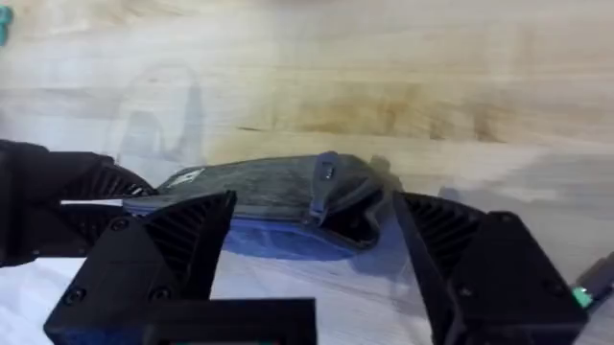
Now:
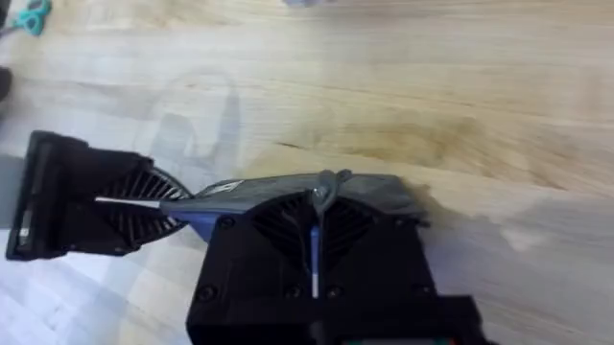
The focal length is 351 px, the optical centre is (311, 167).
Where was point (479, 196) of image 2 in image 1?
[428, 159]
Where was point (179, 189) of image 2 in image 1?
[141, 184]
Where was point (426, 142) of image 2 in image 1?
[376, 112]
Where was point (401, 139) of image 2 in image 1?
[353, 111]
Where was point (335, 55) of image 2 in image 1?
[286, 35]
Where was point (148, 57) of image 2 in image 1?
[110, 57]
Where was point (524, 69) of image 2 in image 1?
[462, 30]
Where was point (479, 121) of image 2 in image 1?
[424, 86]
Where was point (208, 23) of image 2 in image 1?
[164, 16]
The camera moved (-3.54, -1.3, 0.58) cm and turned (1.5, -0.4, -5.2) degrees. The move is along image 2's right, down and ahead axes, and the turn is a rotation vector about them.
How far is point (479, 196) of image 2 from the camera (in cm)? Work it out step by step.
Same point in image 1: (428, 159)
Lens distortion: small
Corrected for the turn = (428, 159) rotated by (-1.5, 0.4, 5.2) degrees = (431, 179)
Shift in x = 431 - 479 = -48 px
Pixels from centre = 431 - 311 = 120 px
Depth = (focal length × move right - pixels from centre × move ahead) / shift = (351 × (-3.54) - 120 × 0.58) / (-48) = (-1242.54 - 69.6) / (-48) = -1312.14 / (-48) = 27.3 cm
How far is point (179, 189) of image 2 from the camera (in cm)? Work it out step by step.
Same point in image 1: (141, 184)
Lens distortion: small
Corrected for the turn = (141, 184) rotated by (-1.5, 0.4, 5.2) degrees = (143, 178)
Shift in x = 143 - 179 = -36 px
Pixels from centre = 143 - 311 = -168 px
Depth = (focal length × move right - pixels from centre × move ahead) / shift = (351 × (-3.54) - (-168) × 0.58) / (-36) = (-1242.54 - (-97.44)) / (-36) = -1145.1 / (-36) = 31.8 cm
